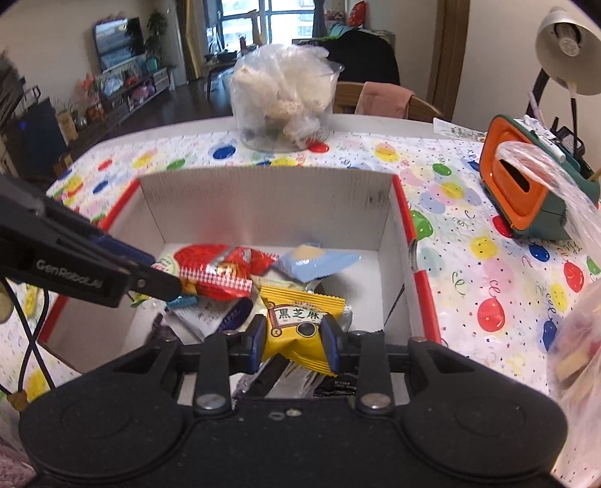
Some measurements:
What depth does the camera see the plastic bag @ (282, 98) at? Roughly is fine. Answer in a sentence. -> The estimated depth of the plastic bag @ (282, 98) from the camera is 16 inches.
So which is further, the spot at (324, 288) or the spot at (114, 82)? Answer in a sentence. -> Seen from the camera, of the spot at (324, 288) and the spot at (114, 82) the further one is the spot at (114, 82).
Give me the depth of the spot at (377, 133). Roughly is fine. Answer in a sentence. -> Seen from the camera, the spot at (377, 133) lies at a depth of 21 inches.
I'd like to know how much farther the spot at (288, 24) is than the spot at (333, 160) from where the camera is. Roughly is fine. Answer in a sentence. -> In this image, the spot at (288, 24) is behind the spot at (333, 160) by roughly 119 inches.
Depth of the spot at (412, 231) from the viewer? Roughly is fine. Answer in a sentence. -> In this image, the depth of the spot at (412, 231) is roughly 8 inches.
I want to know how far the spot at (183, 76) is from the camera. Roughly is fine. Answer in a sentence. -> The spot at (183, 76) has a depth from the camera of 146 inches.
